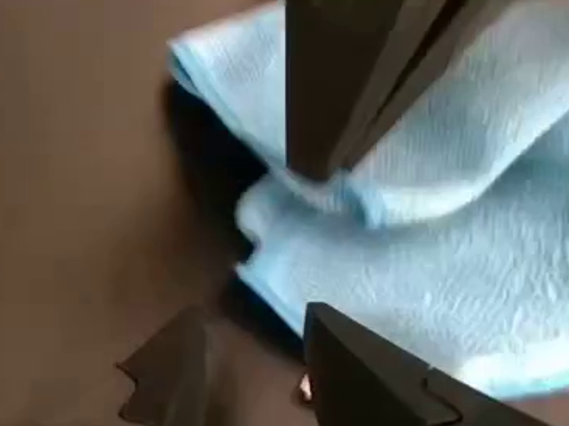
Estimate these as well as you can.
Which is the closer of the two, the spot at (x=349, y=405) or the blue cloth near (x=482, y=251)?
The spot at (x=349, y=405).
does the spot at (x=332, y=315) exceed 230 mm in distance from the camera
No.
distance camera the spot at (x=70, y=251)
139 mm.
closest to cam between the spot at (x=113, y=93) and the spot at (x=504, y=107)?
The spot at (x=504, y=107).
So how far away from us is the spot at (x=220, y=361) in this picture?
140 mm.
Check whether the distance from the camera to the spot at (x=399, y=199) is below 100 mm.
No.
